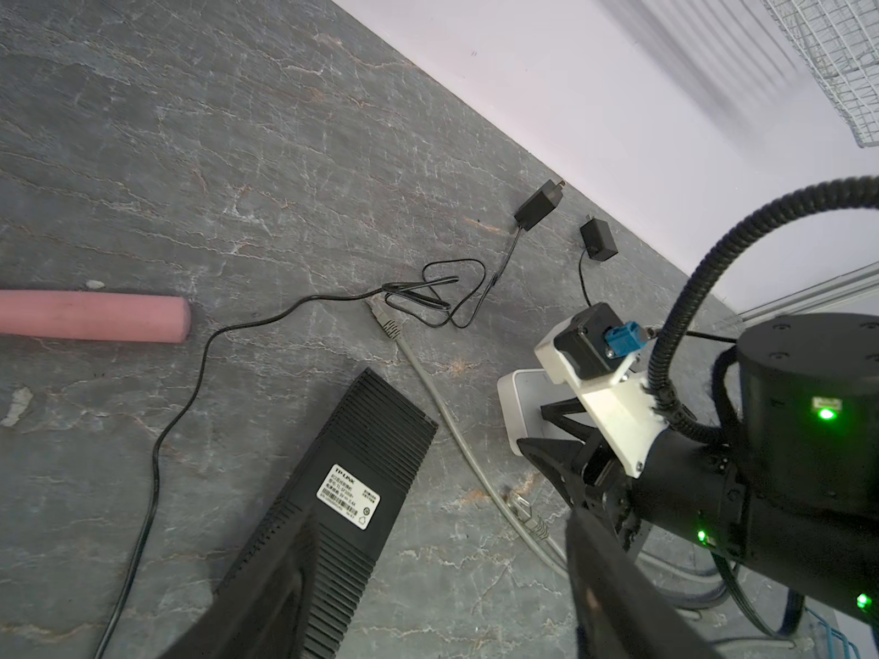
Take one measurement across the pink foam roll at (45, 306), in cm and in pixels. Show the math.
Real size ~ 2.2 cm
Opposite edges: (44, 337), (46, 290)
Size in the image = sqrt((46 - 44)**2 + (337 - 290)**2) = 47 px
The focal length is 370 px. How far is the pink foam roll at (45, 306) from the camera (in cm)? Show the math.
Depth = focal length * real size / size in the image = 370 * 2.2 / 47 = 17.3 cm
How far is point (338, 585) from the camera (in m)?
0.204
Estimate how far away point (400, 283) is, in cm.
33.3
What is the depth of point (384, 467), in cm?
24.1
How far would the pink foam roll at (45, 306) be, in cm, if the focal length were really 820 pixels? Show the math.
Depth = focal length * real size / size in the image = 820 * 2.2 / 47 = 38.4 cm
